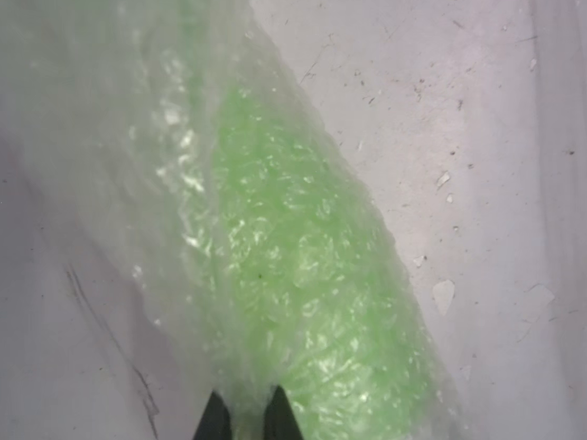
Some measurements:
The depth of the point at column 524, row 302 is 0.20 metres.
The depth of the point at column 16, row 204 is 0.17 metres.
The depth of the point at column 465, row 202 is 0.18 metres.
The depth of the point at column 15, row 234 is 0.17 metres.
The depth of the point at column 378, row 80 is 0.16 metres.
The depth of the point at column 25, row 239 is 0.17 metres.
